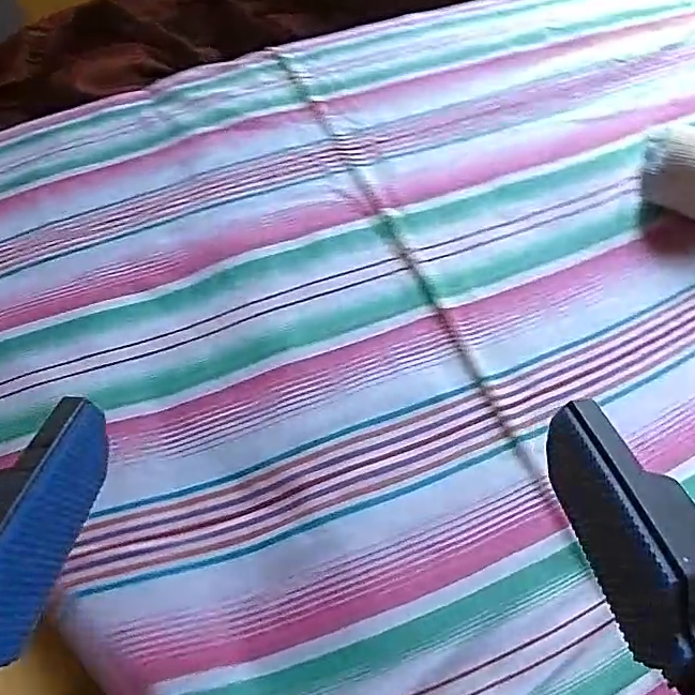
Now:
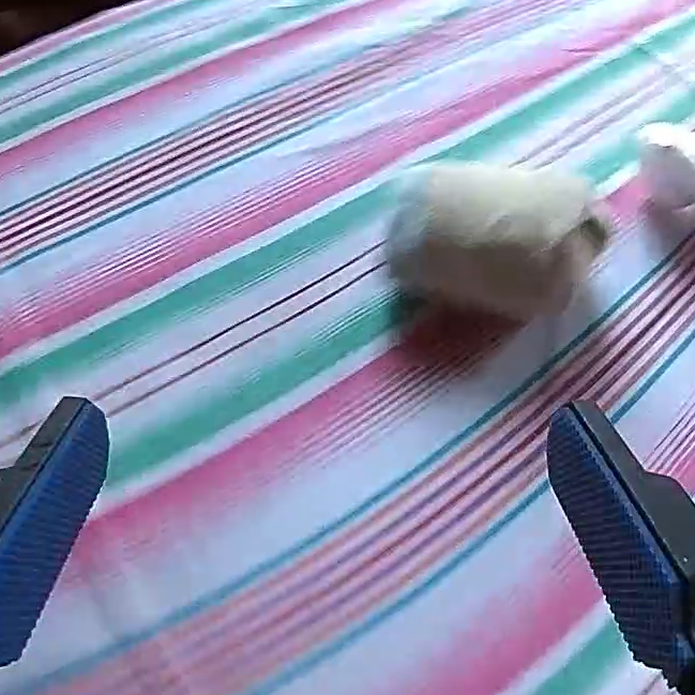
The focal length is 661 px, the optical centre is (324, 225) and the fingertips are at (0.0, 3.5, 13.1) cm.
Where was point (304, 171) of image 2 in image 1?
[576, 131]
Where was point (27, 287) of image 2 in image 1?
[393, 175]
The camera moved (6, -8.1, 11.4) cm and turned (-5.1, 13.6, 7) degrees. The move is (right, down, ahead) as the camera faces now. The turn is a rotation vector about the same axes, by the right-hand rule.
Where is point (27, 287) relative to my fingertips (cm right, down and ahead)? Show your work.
Match in image 1: (393, 175)
Lens distortion: too large to triangulate
Depth ≈ 23.9 cm
Right of the camera ≈ -11.6 cm
Down from the camera ≈ 2.4 cm
Offset = (right, down, depth) - fingertips = (-11.6, 2.4, 23.9) - (0.0, 3.5, 13.1) = (-11.6, -1.1, 10.8) cm
Between the fingers? no
